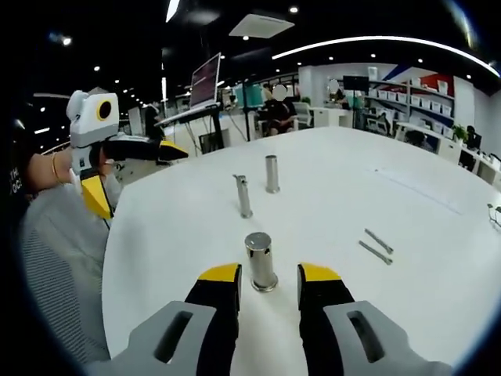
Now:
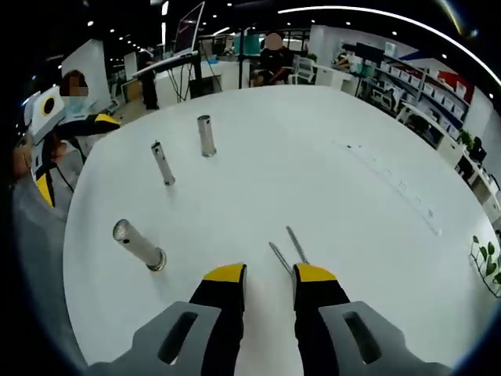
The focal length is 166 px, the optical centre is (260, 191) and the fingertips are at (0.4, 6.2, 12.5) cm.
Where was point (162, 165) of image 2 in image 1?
[243, 197]
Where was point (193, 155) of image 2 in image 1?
[258, 193]
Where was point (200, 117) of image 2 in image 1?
[268, 156]
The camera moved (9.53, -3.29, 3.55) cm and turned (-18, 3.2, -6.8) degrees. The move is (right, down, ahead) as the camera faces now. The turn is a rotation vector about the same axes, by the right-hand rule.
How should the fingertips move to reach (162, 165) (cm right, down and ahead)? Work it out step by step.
Same point in image 1: (243, 197)
Lens distortion: too large to triangulate
Depth ≈ 18.6 cm
Right of the camera ≈ -12.8 cm
Down from the camera ≈ -3.3 cm
Offset = (right, down, depth) − fingertips = (-12.8, -3.3, 18.6) − (0.4, 6.2, 12.5) = (-13.2, -9.5, 6.1) cm
Is that point where the fingertips would close? no
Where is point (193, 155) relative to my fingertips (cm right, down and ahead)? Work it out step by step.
Same point in image 1: (258, 193)
Lens distortion: too large to triangulate
Depth ≈ 25.3 cm
Right of the camera ≈ -11.0 cm
Down from the camera ≈ -5.9 cm
Offset = (right, down, depth) − fingertips = (-11.0, -5.9, 25.3) − (0.4, 6.2, 12.5) = (-11.4, -12.1, 12.8) cm
Is that point where the fingertips would close? no
